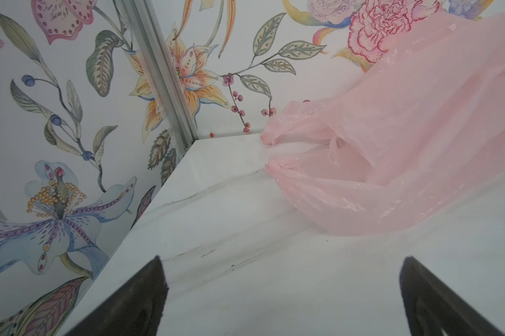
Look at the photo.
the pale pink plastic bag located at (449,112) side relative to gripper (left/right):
right
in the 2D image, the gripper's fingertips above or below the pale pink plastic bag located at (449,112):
below
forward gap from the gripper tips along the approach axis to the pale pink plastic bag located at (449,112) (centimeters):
15.8
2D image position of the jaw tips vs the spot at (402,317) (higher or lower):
higher
